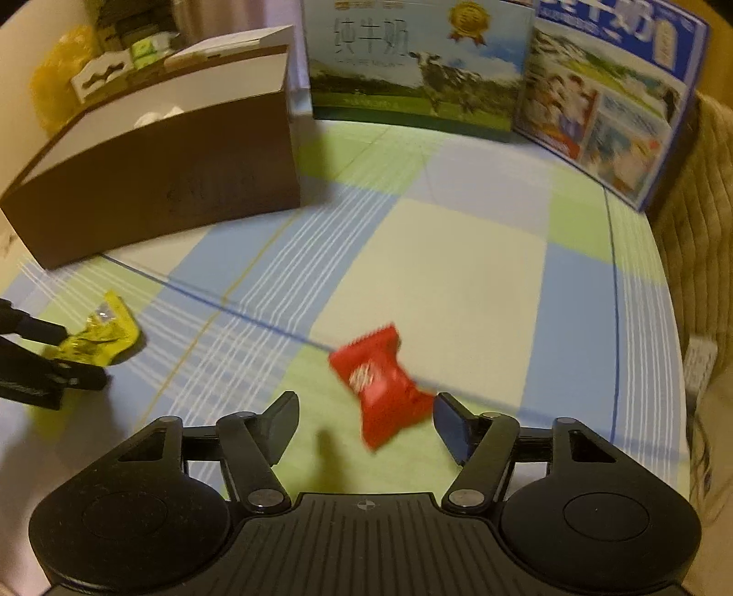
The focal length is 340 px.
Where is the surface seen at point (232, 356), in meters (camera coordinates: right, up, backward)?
(-0.091, -0.027, -0.220)

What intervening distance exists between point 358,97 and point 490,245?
0.921 ft

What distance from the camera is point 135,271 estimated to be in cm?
27.1

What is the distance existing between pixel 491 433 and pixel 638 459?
0.609 ft

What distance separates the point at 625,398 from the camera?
0.630ft

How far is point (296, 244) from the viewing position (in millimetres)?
279

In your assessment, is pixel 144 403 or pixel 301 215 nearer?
pixel 144 403

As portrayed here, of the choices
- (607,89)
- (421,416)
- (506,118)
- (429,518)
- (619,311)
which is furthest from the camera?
(506,118)

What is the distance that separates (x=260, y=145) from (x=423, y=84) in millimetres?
242

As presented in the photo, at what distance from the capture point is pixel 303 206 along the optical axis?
0.310 meters

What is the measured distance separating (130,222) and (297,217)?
0.563ft

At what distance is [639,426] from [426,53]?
434 millimetres

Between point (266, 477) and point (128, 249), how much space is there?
1.100 ft

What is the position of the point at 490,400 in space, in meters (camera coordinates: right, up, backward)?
(0.077, -0.052, -0.199)

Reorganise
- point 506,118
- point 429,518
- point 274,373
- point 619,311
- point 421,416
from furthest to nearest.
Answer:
point 506,118, point 619,311, point 274,373, point 421,416, point 429,518

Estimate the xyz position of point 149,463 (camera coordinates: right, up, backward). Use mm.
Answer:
(-49, -33, -61)

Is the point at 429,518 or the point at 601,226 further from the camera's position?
the point at 601,226

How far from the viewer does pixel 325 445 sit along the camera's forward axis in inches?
7.32

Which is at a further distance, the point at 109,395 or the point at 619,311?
the point at 619,311

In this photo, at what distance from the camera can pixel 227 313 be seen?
24.1 cm

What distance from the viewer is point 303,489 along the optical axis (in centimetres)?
17.1

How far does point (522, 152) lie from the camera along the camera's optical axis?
0.379m

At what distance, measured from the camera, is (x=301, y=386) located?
207mm
